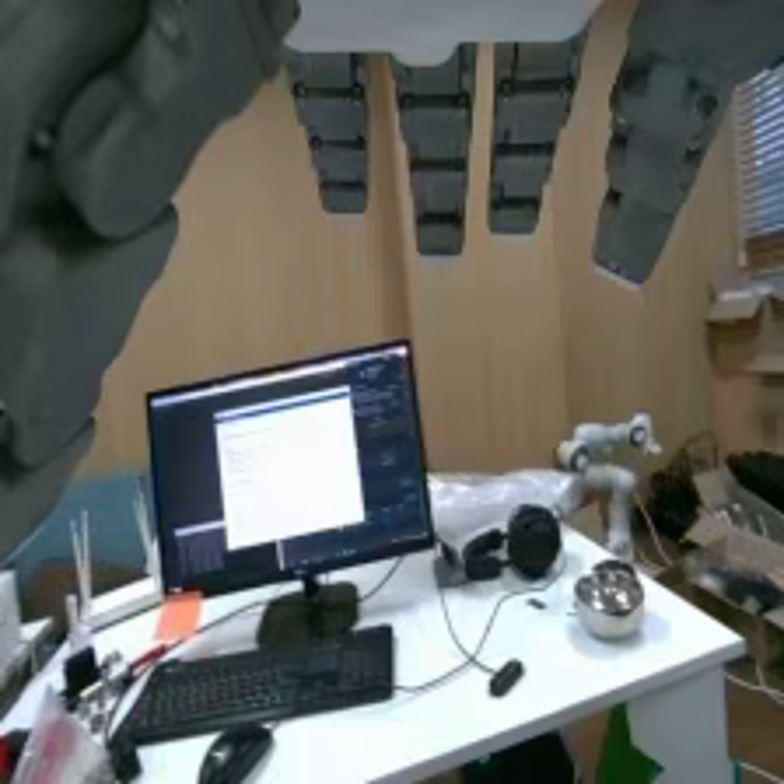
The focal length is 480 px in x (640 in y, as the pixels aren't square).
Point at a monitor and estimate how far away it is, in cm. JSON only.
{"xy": [309, 470], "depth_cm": 97.1}
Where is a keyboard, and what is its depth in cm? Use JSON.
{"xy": [358, 666], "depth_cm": 79.7}
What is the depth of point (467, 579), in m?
1.023
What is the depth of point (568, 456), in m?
2.580
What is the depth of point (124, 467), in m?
2.477
